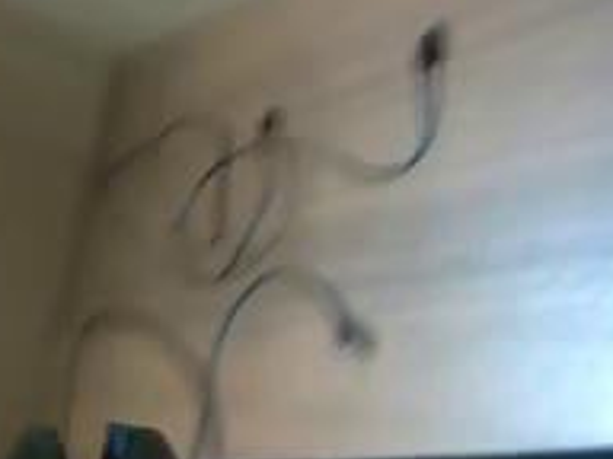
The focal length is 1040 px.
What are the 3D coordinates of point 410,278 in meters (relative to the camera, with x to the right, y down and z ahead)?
(0.057, 0.027, 0.639)

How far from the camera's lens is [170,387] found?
0.79 metres

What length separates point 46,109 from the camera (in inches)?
37.87

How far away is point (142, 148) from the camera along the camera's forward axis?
0.92 m

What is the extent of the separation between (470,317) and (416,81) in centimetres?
16.3

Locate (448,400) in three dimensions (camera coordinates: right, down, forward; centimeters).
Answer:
(7.2, 9.0, 59.8)

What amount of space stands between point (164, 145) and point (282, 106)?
0.513 ft

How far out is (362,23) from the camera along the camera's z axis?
2.401 feet

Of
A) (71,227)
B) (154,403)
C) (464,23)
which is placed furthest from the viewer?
(71,227)

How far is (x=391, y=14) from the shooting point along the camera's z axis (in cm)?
71.5

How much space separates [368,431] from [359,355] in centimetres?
4.6

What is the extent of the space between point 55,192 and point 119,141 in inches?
3.10

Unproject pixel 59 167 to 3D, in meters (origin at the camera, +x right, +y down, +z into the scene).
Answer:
(-0.235, -0.058, 0.968)

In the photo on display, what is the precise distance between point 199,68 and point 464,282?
36.3cm

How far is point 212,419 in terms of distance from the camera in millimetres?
746

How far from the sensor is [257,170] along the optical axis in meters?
0.78

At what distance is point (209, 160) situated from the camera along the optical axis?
0.83 metres

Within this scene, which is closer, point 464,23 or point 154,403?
point 464,23

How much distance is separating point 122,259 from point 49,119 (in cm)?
17.0

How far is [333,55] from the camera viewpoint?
74.7 centimetres

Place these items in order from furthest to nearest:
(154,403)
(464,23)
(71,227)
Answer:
(71,227) > (154,403) > (464,23)

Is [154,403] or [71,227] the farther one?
[71,227]
